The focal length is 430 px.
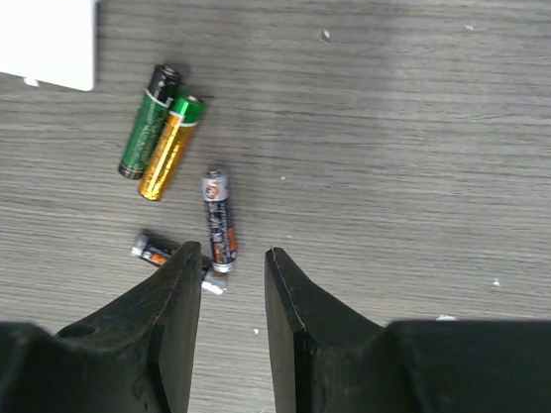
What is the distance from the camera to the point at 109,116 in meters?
0.16

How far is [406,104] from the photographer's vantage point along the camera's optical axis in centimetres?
15.2

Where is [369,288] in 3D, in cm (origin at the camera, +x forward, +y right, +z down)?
(18.7, 4.0, 3.5)

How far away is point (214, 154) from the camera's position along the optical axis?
0.16 m

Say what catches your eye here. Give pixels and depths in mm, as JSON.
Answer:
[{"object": "grey wood-grain table", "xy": [462, 117], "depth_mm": 153}, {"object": "white cover", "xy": [24, 23], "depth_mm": 137}]

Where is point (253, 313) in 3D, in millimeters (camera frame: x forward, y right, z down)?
(195, -11, 49)

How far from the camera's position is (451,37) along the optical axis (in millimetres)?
142

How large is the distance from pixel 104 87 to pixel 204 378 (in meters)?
0.15

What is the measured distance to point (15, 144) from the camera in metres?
0.16

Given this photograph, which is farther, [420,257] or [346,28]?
[420,257]

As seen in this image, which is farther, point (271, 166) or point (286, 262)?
point (271, 166)

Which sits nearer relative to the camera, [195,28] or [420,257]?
[195,28]

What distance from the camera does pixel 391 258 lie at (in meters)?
0.18

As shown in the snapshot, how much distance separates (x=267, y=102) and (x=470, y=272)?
0.355ft

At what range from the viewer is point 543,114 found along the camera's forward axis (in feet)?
0.50

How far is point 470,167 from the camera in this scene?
6.34 inches

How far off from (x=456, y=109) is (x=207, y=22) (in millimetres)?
90

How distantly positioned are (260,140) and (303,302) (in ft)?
0.26
